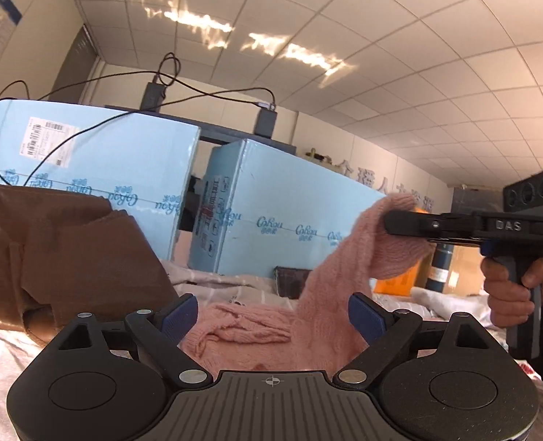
Q: What distance is the spot at column 387, row 168 from the camera at? (Unit: feet)
A: 16.6 ft.
Q: Is the spot at column 504, row 178 farther from the camera than the spot at column 62, row 129?
A: Yes.
Q: Tell me how far it is between the spot at column 165, row 301 and the spot at column 504, row 178. (Unit: feet)
A: 19.2 ft.
